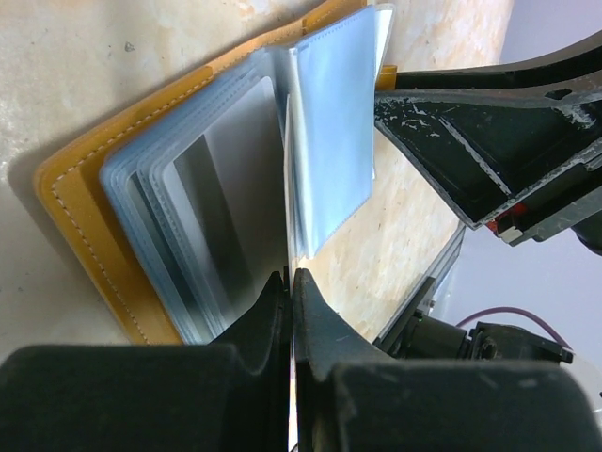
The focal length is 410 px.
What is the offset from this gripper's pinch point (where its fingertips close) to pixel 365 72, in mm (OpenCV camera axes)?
(31, -84, 23)

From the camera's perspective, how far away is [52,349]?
0.03 meters

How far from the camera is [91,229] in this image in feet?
0.30

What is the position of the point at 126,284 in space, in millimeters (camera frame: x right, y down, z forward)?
(-46, 16, 106)

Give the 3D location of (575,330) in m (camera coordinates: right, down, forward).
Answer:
(0.442, 0.169, 0.660)

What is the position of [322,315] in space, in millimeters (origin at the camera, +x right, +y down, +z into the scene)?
(5, 22, 98)

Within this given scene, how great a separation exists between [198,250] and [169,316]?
0.02 metres

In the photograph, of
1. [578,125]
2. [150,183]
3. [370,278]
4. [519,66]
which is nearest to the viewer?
[150,183]

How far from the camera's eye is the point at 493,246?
694 millimetres

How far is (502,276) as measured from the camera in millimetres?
700

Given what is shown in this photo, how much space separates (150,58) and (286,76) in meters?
0.04

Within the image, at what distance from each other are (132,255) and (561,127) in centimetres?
17.5

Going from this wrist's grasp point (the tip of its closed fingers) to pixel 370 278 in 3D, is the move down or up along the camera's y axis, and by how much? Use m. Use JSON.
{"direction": "down", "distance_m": 0.022}

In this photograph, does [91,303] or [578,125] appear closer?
[91,303]

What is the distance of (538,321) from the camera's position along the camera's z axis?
68.0 centimetres

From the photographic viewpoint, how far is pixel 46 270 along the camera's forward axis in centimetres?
9.2

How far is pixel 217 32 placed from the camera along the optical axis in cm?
11.7

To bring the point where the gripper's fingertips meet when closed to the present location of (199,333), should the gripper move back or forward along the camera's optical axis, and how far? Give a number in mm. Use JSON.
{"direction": "back", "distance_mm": 21}

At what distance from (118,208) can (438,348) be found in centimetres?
41.1

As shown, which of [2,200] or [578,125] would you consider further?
[578,125]

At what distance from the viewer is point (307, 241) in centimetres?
17.2

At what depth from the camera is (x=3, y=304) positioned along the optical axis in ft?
0.28

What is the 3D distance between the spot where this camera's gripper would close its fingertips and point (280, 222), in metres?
0.02

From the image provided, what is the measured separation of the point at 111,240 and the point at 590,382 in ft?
1.43

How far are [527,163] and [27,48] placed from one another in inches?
7.43

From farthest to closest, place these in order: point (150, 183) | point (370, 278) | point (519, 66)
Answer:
point (370, 278), point (519, 66), point (150, 183)
